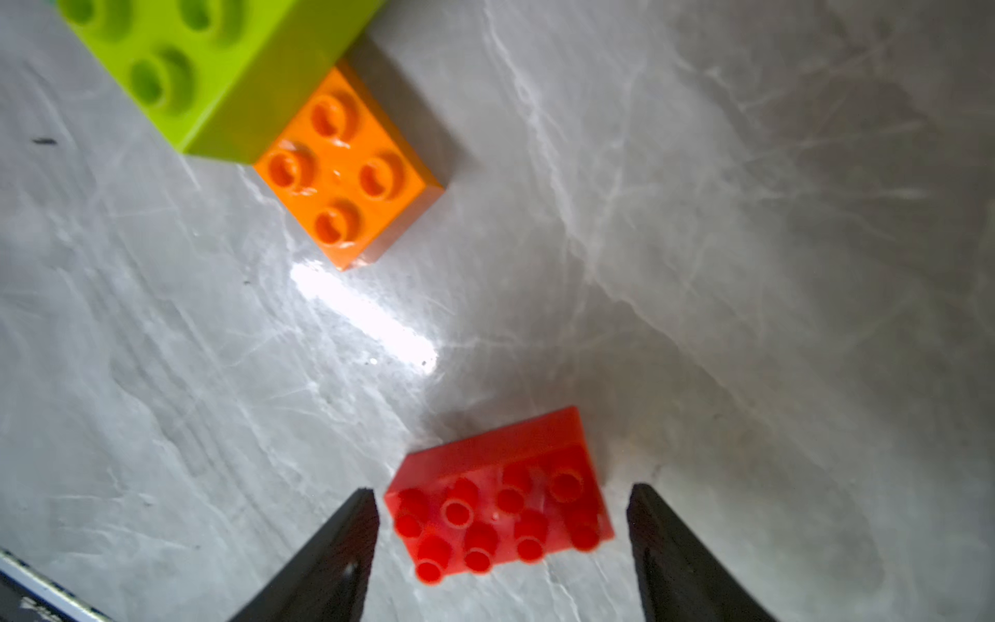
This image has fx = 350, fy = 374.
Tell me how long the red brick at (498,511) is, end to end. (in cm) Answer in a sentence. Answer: It's about 5.9cm long.
